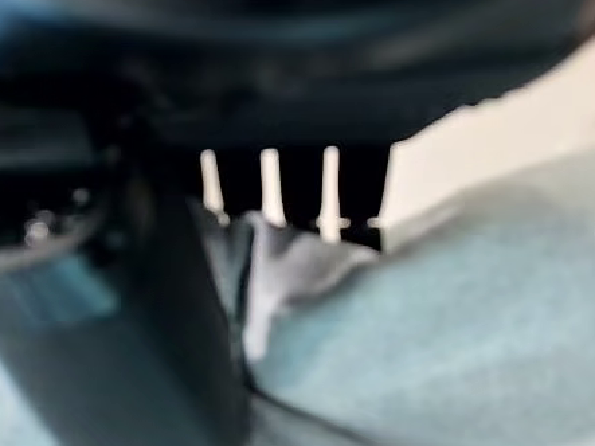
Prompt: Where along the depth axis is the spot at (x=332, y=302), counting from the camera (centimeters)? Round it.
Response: 10 cm

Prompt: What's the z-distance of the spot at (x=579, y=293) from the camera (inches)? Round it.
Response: 4 in

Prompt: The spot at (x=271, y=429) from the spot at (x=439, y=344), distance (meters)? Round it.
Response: 0.05 m

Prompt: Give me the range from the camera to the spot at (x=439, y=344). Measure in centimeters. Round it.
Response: 9 cm

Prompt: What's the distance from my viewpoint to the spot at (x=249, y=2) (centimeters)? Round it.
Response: 5 cm

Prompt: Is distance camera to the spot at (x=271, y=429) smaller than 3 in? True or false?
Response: false

